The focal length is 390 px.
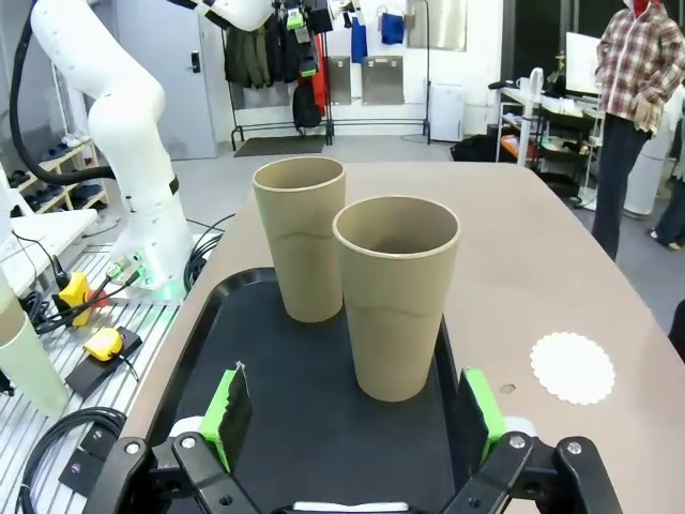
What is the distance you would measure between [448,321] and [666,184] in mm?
4166

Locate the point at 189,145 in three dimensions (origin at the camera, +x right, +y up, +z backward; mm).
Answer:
(-1598, 1281, -3623)

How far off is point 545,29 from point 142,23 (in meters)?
4.18

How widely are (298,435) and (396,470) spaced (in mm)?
86

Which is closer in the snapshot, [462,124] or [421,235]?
[421,235]

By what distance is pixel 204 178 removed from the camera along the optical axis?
3200 mm

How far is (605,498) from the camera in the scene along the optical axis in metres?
0.07

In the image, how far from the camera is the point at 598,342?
35.7 cm

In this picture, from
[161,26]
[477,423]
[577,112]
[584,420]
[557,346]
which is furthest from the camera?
[161,26]

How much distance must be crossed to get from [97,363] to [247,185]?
8.461 feet

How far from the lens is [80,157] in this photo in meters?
2.60

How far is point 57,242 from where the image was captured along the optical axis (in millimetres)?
780

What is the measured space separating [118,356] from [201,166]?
10.825 ft

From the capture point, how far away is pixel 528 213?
0.60m

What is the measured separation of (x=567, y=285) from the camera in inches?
17.32

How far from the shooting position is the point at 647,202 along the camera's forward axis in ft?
7.51

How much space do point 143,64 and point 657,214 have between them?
16.111 feet

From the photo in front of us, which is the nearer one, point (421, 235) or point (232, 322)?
point (421, 235)

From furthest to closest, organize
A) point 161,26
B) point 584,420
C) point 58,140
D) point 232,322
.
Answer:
point 161,26 > point 58,140 > point 232,322 > point 584,420

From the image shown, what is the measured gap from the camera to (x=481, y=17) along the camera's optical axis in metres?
3.15

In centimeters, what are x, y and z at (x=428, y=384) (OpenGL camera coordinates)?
(7.5, -10.4, -33.4)

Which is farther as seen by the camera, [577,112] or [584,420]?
[577,112]

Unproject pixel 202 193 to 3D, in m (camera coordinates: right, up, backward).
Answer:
(-1.142, 0.612, -2.919)
